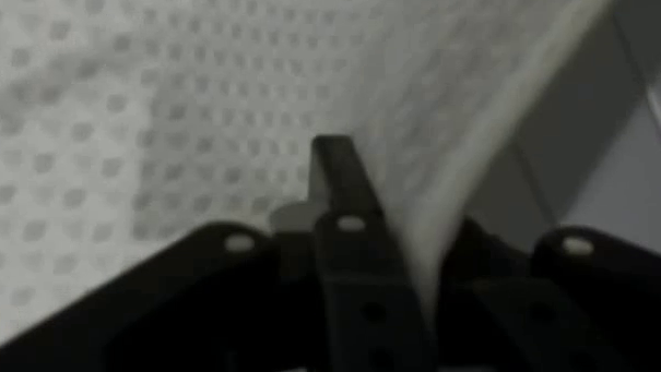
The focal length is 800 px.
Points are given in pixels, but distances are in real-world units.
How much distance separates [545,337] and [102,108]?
0.380 feet

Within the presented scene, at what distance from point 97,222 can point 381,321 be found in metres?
0.099

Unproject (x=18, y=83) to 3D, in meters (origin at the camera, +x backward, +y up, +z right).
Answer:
(-0.166, 0.022, -0.068)

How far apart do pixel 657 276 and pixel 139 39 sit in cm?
11.9

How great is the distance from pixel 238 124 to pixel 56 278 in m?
0.058

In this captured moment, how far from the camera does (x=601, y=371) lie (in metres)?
0.095

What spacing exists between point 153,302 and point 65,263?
7.8cm

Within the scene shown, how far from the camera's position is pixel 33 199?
17.0cm

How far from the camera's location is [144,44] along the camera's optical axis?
185 millimetres

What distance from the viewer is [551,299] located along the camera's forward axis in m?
0.108

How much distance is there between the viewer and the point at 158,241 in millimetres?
185

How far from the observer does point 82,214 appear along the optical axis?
0.177 m

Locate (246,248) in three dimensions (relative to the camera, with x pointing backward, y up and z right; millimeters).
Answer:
(-118, -9, -12)

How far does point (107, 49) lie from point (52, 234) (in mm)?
44

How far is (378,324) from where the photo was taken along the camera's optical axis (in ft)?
0.325

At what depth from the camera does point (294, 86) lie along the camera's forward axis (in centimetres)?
21.1

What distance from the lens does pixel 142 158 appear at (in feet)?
0.608

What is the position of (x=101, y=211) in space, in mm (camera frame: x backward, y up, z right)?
(-180, -6, -53)
